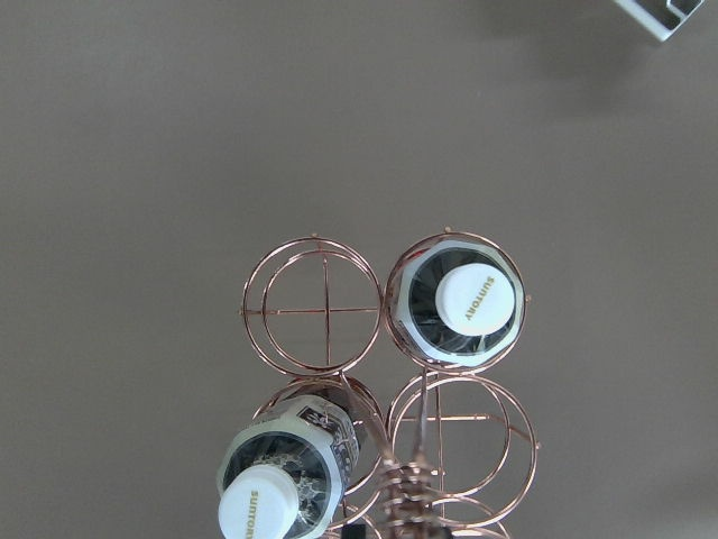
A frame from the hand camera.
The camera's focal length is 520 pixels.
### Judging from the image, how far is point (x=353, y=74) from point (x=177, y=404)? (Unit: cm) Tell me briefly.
The estimated distance from point (x=177, y=404) to point (x=353, y=74) is 37.0 cm.

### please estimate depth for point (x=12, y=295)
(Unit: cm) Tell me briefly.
The estimated depth of point (x=12, y=295) from the camera is 52.1 cm.

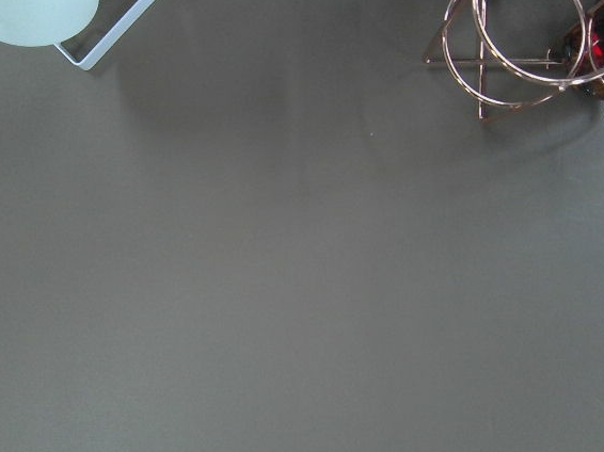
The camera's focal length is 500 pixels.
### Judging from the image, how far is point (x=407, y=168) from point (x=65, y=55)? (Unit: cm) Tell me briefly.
The estimated distance from point (x=65, y=55) to point (x=407, y=168) is 26.3 cm.

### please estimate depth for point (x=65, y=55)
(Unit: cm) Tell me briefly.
The estimated depth of point (x=65, y=55) from the camera is 35.8 cm.

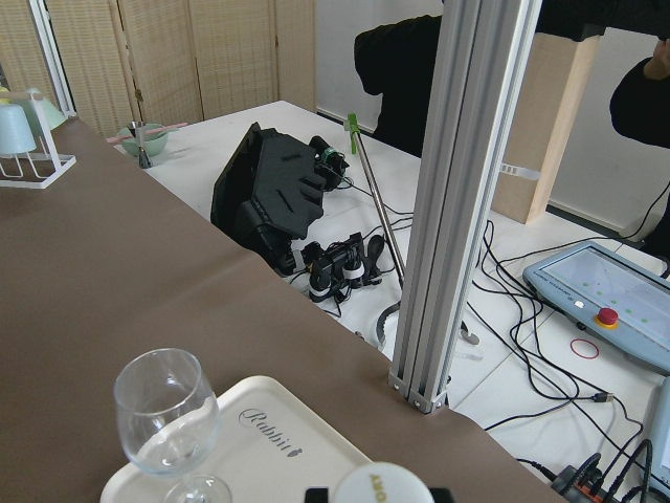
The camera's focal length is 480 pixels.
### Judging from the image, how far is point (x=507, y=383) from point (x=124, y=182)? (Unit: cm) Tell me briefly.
The estimated distance from point (x=124, y=182) to point (x=507, y=383) is 82.7 cm.

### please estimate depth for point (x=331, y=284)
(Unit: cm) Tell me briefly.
The estimated depth of point (x=331, y=284) from the camera is 84.8 cm.

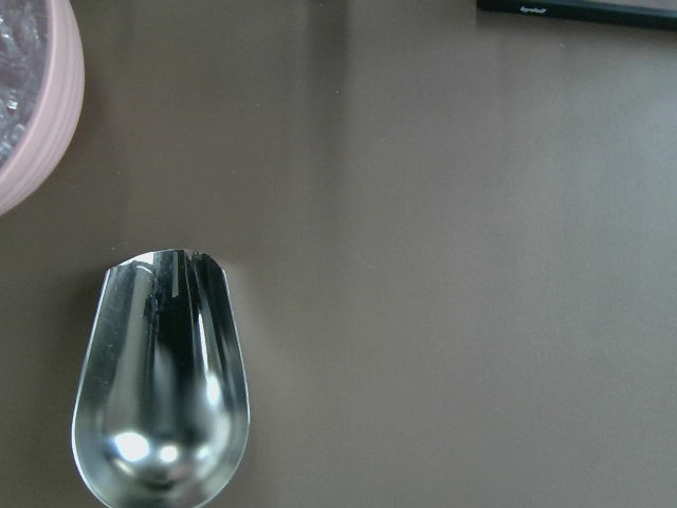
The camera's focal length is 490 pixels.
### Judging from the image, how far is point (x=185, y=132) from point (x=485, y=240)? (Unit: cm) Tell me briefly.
The estimated distance from point (x=485, y=240) to point (x=185, y=132) is 20.1 cm.

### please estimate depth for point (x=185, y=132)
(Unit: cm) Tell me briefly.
The estimated depth of point (x=185, y=132) from the camera is 30.6 cm.

